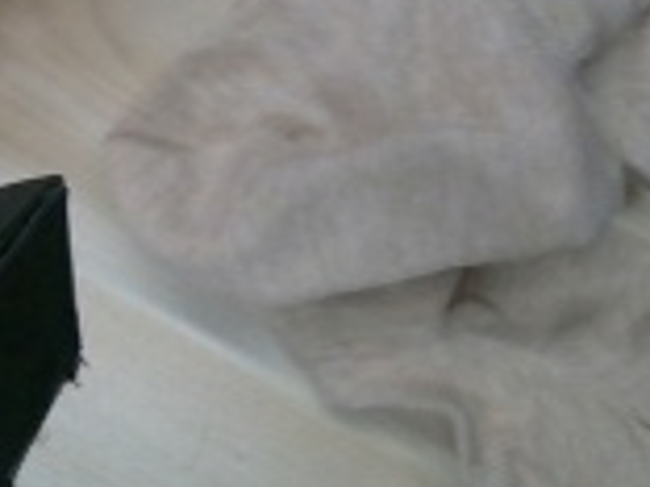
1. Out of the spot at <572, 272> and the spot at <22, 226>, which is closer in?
The spot at <22, 226>
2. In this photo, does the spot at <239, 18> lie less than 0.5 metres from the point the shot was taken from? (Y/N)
Y
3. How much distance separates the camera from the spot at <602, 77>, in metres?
0.217 metres
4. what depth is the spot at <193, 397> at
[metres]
0.222 metres
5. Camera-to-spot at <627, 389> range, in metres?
0.217 metres
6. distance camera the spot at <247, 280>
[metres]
0.218 metres
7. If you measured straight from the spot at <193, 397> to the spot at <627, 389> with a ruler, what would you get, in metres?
0.103 metres
